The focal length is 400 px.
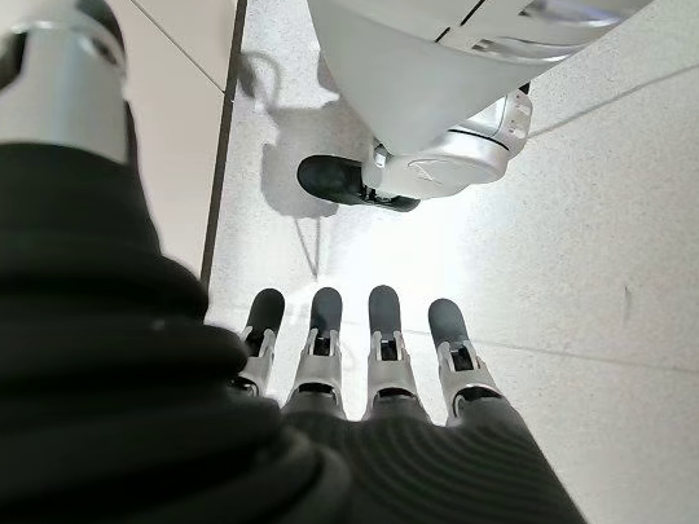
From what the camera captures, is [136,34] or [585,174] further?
[585,174]

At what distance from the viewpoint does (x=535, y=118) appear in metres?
0.603

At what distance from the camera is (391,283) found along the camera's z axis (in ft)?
1.996

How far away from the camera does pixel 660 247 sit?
2.070 feet

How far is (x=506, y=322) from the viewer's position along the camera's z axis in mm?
619

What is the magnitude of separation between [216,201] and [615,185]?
58.8 centimetres

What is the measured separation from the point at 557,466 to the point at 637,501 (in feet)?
0.418

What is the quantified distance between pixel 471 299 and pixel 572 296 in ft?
0.488

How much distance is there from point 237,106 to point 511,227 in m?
0.443

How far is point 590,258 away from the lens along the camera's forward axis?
623 mm

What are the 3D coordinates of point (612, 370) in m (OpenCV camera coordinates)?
(0.383, 0.155, 0.636)

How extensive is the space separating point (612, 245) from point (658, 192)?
107 millimetres

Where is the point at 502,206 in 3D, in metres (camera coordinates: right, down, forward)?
(0.228, -0.084, 0.608)

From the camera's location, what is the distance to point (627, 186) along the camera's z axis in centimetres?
62.2

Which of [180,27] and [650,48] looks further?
[650,48]

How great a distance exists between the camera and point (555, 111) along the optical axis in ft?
1.990

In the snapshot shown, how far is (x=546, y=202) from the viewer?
0.613 metres

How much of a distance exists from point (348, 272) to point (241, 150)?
0.787 ft

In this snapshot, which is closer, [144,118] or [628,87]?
[144,118]

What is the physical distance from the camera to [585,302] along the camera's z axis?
24.65 inches

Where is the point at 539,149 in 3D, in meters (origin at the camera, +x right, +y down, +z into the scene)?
(0.283, -0.170, 0.608)
